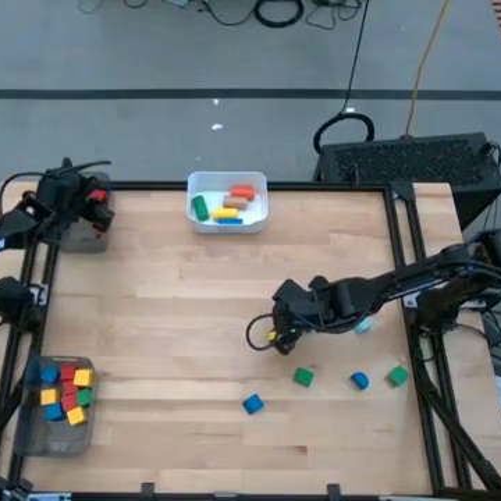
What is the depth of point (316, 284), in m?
0.935
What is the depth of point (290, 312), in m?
0.776
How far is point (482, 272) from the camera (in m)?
0.655
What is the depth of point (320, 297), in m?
0.793
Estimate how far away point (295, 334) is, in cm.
91.5
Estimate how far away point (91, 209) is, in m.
1.009
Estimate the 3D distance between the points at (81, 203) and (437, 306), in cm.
76.6
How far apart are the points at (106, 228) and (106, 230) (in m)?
0.004
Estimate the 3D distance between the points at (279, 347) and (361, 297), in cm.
21.9
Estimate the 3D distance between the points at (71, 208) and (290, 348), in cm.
54.2
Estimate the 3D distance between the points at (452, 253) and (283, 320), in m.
0.295
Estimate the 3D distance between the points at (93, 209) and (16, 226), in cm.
21.2
